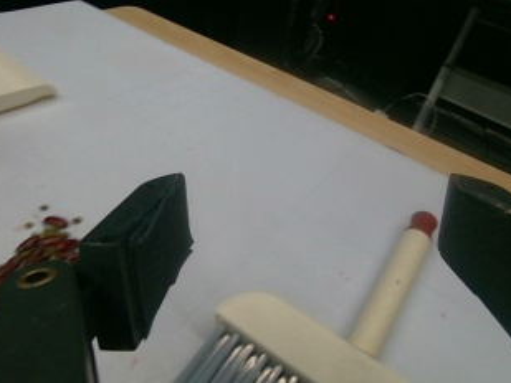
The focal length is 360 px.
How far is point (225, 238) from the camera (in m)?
0.270
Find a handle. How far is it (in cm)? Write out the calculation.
Pixel: (379, 312)
Endpoints: (382, 275), (409, 288)
Size in the image = √((409 − 382)² + (288 − 275)²) = 30 px
Physical size ≈ 2.1 cm
Depth = focal length × physical size ÷ size in the image = 360 × 2.1 ÷ 30 = 25.2 cm
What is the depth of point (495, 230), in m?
0.079
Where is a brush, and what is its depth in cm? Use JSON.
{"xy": [270, 345], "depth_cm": 19.6}
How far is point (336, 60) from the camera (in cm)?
194.6
